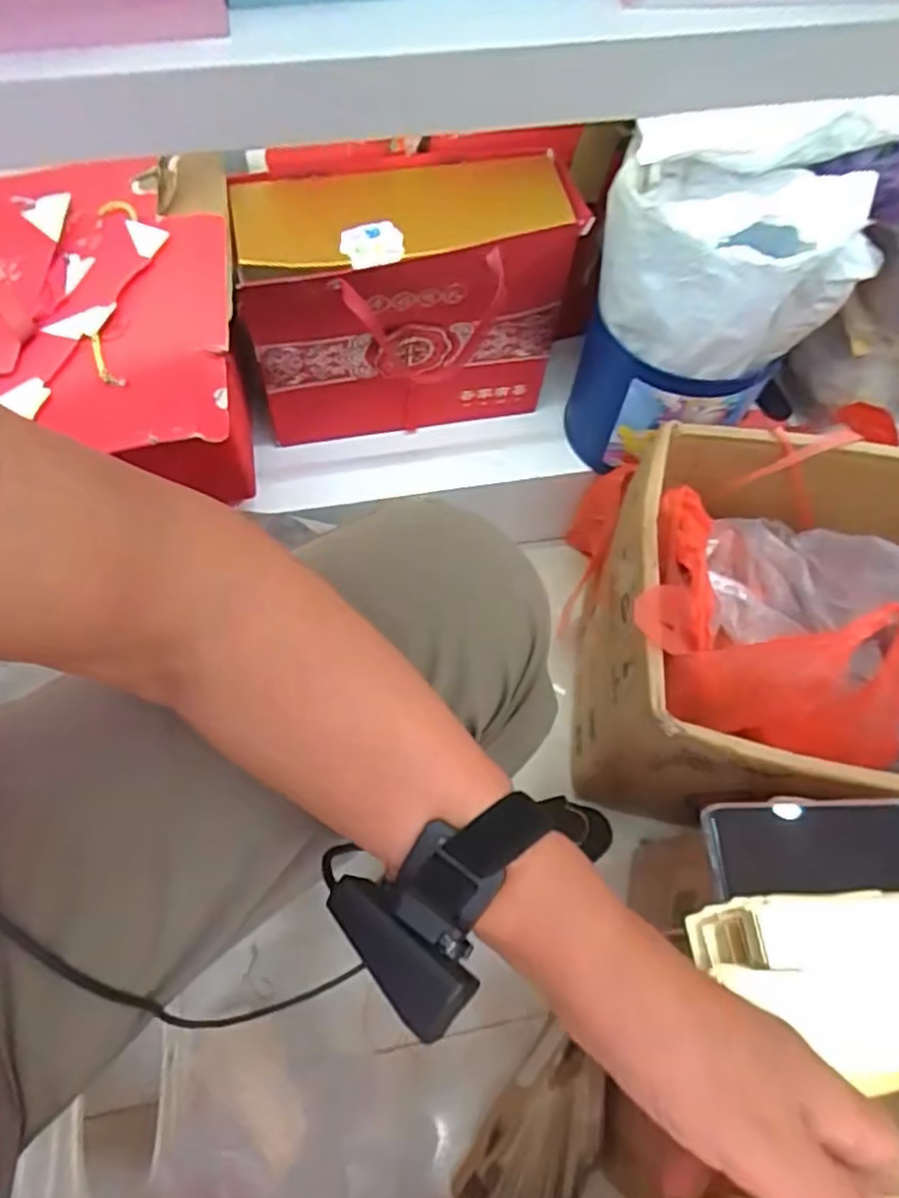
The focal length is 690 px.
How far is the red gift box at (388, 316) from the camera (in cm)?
73.6
